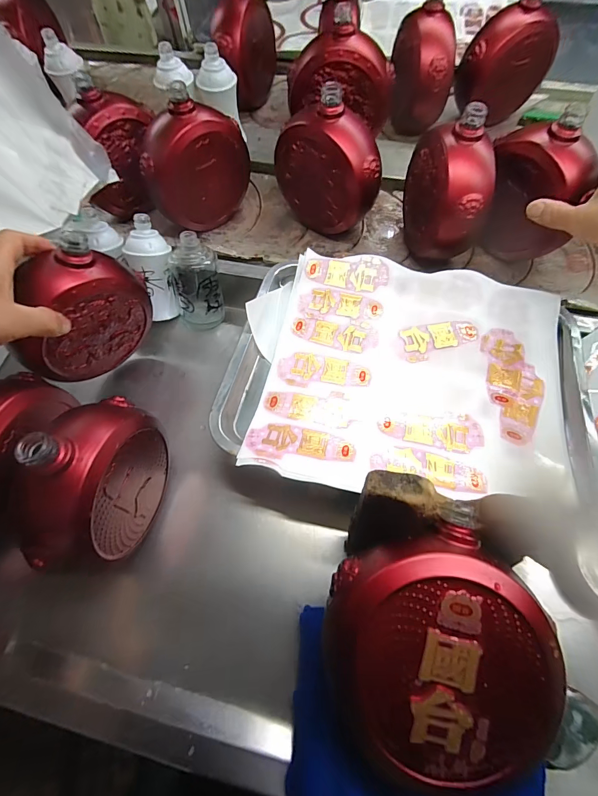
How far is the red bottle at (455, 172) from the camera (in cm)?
42.5
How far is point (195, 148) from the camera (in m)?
0.444
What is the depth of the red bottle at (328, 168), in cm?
45.7
